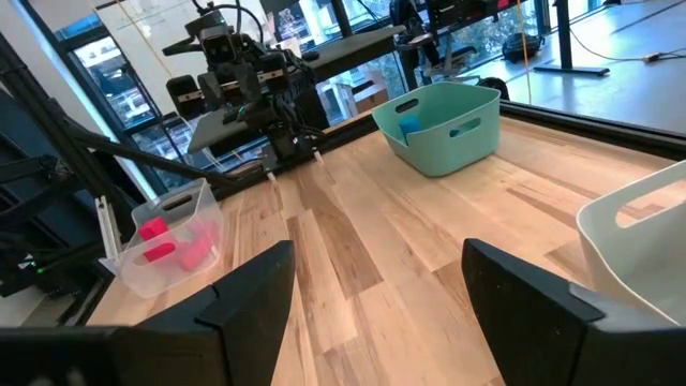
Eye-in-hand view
Operator: left or right of the jaws: the teal bin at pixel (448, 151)
Robot: Right
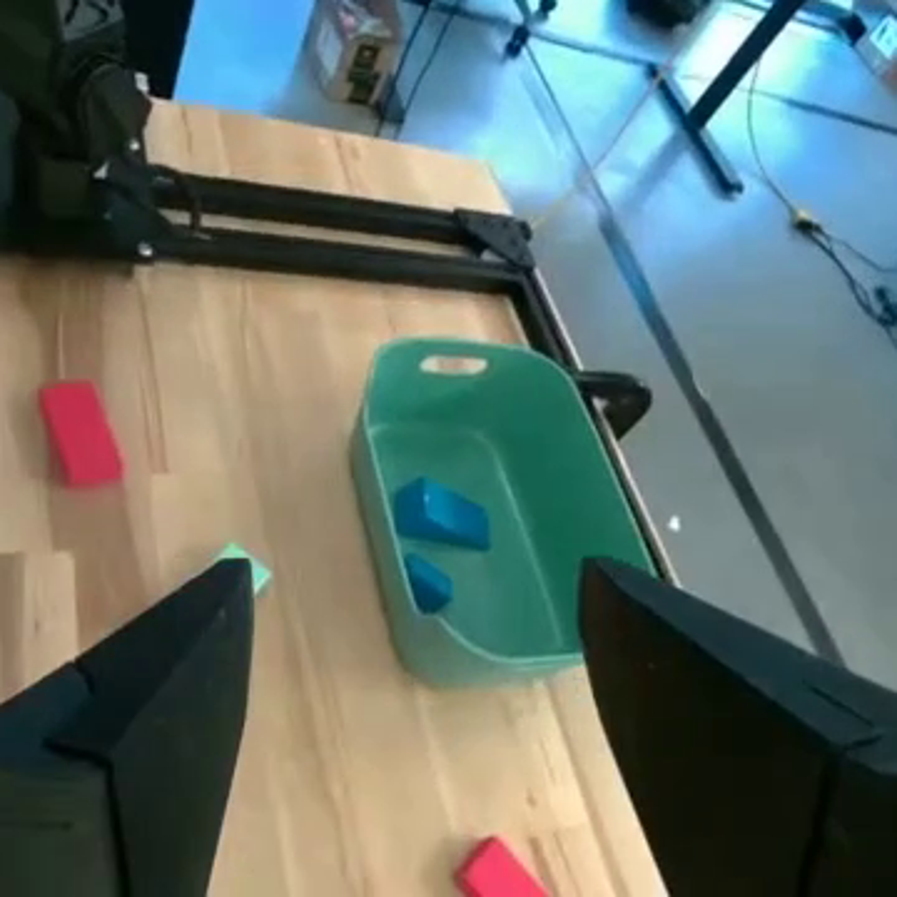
Operator: left or right of the jaws: the blue cube at pixel (442, 514)
Robot: Right
